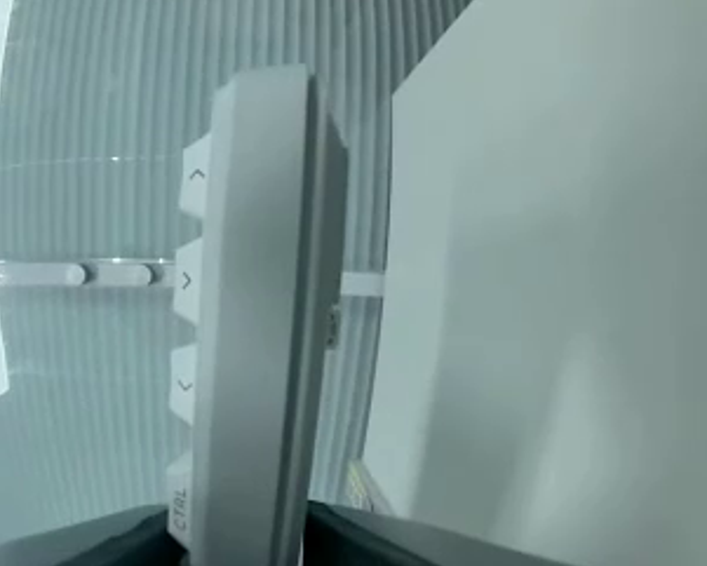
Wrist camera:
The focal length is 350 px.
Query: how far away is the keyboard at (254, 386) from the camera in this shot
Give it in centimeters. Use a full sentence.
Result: The z-distance from the camera to the keyboard at (254, 386) is 7 cm.
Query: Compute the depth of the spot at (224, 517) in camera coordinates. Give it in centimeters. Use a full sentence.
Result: The z-distance from the camera to the spot at (224, 517) is 6 cm.
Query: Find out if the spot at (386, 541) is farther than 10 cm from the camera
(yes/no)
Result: no
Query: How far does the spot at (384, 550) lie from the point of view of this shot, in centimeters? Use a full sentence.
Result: Looking through the camera, the spot at (384, 550) is about 7 cm away.
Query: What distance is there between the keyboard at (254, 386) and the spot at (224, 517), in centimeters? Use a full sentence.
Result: The straight-line distance between the keyboard at (254, 386) and the spot at (224, 517) is 3 cm.
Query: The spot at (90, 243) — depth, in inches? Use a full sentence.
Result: From the viewpoint of this photo, the spot at (90, 243) is 14 in away.
